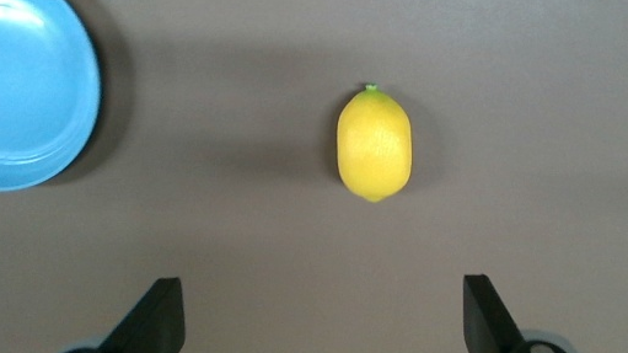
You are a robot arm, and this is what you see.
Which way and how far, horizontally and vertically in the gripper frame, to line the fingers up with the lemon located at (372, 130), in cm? Shift 2.6 cm right and 2.1 cm up.
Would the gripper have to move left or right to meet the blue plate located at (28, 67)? Left for the blue plate located at (28, 67).
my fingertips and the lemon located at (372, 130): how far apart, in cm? The gap is 19.6 cm.
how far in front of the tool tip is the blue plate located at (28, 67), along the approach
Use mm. About 251 mm along the axis.
